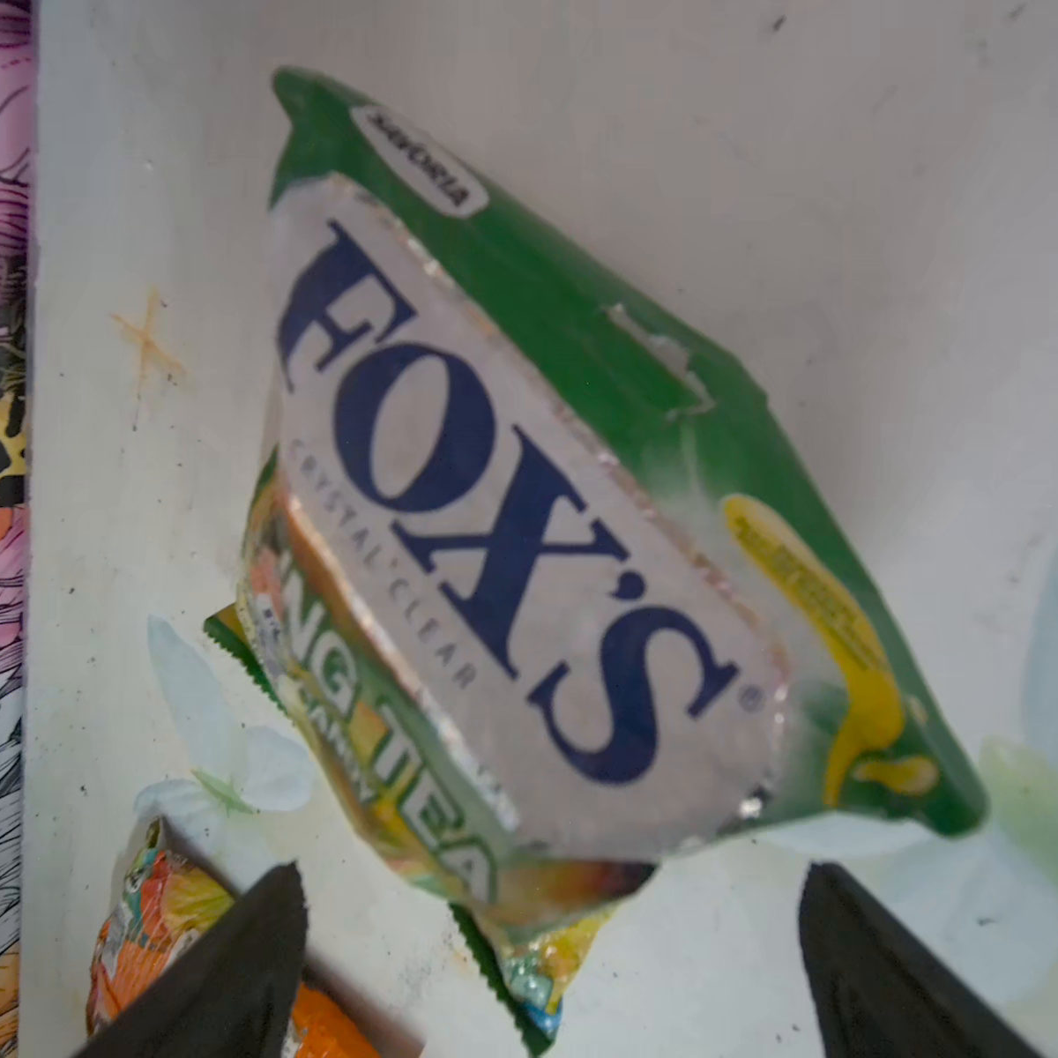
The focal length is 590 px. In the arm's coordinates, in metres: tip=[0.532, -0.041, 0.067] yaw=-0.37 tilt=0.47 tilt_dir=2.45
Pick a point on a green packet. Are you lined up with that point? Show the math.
Green packet: at (566, 626)
Going straight down, the gripper lands at: (641, 724)
Error right in the image ≈ 0.007 m (as if seen from straight overhead; perspective puts the point's pixel left of the landing spot)
Error up in the image ≈ 0.050 m
Image right, in the arm's axes = (cos(yaw), sin(yaw)) = (cos(-0.37), sin(-0.37)) = (0.932, -0.362)
Image up, in the arm's axes = (-sin(yaw), cos(yaw)) = (0.362, 0.932)
Move = error right × image right + error up × image up = 0.007 × (0.932, -0.362) + 0.050 × (0.362, 0.932) = (0.025, 0.044) m
Target = tip + move = (0.532, -0.041) + (0.025, 0.044) = (0.557, 0.003) m
Length of the move = √(0.025² + 0.044²) = 0.051 m
Lined up (within 0.02 m)? 0.051 ≥ 0.02, so no
